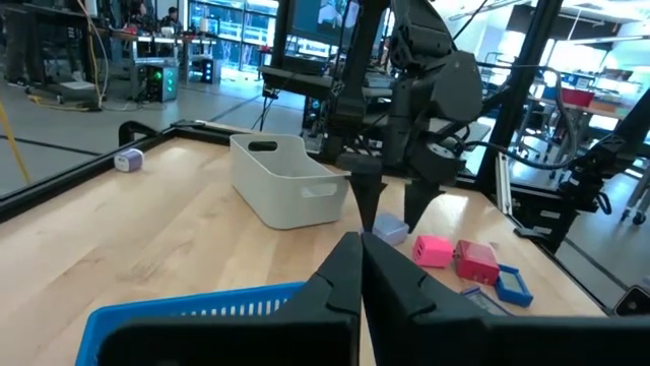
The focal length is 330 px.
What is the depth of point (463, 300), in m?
0.063
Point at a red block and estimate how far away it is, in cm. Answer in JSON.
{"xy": [477, 265], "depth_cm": 41.8}
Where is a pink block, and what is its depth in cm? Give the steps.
Pixel: (432, 248)
Edge pixels: (414, 250), (452, 253)
Size in pixels = sqrt((452 - 414)**2 + (253 - 250)**2) = 38 px
Actual size ~ 4.9 cm
Depth = focal length * actual size / size in pixels = 330 * 4.9 / 38 = 42.6 cm
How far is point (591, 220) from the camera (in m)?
3.226
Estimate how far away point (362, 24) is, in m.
0.622
